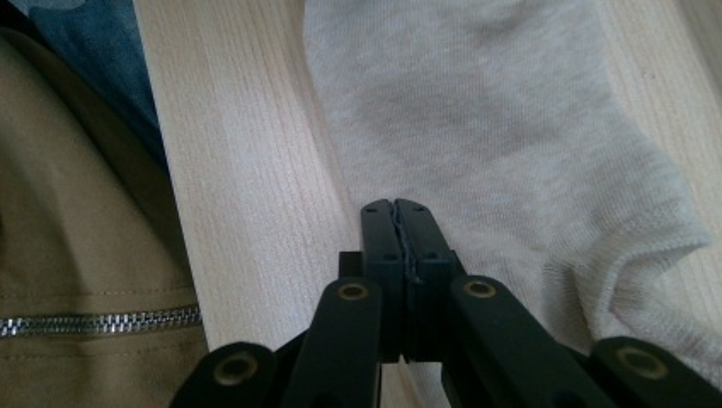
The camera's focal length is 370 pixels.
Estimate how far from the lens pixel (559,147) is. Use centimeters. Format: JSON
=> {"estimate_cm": 11.2}
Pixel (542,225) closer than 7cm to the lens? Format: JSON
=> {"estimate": false}
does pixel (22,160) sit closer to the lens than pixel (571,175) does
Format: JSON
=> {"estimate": false}
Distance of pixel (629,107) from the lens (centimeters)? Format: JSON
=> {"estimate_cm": 11.1}
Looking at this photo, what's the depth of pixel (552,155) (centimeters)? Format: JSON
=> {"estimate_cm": 11.2}
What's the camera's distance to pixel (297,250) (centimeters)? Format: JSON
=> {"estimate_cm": 11.7}
